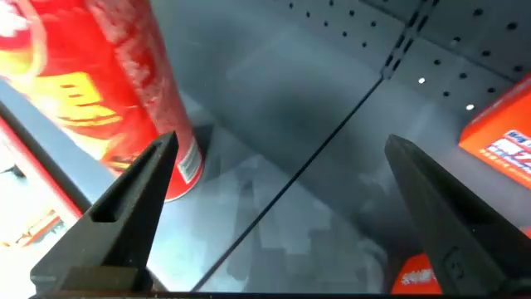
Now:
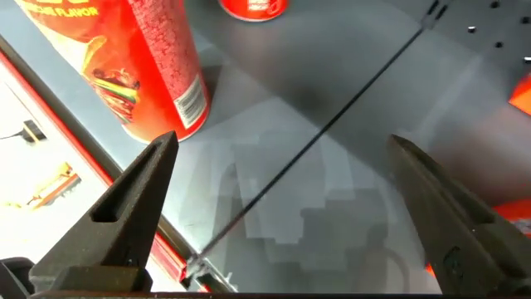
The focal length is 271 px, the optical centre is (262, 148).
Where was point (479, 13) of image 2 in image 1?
[427, 68]
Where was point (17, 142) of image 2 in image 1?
[9, 177]
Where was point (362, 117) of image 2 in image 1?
[333, 163]
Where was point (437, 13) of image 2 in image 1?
[393, 65]
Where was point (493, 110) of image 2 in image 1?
[446, 150]
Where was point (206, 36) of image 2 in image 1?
[193, 96]
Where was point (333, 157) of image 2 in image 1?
[309, 202]
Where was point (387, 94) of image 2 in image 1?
[355, 140]
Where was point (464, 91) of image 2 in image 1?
[421, 133]
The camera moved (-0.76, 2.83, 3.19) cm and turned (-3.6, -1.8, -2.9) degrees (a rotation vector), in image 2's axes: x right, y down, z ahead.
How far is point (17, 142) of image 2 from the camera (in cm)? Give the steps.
Same point in image 1: (9, 177)
Lens distortion: small
Without the rotation = (9, 177) rotated by (3.6, 1.8, 2.9) degrees = (25, 147)
Shift in x = 25 − 17 = 8 px, too small to triangulate
Depth ≈ 108.6 cm
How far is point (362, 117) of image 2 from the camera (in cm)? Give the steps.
Same point in image 1: (333, 163)
Lens distortion: small
Without the rotation = (333, 163) rotated by (3.6, 1.8, 2.9) degrees = (342, 150)
Shift in y = 150 − 117 = 33 px
Pixels from centre = 150 − 148 = 2 px
Depth = (focal length × move down − pixels from centre × move ahead) ÷ shift = (271 × 2.83 − 2 × 3.19) ÷ 33 = (766.93 − 6.38) ÷ 33 = 760.55 ÷ 33 = 23.0 cm
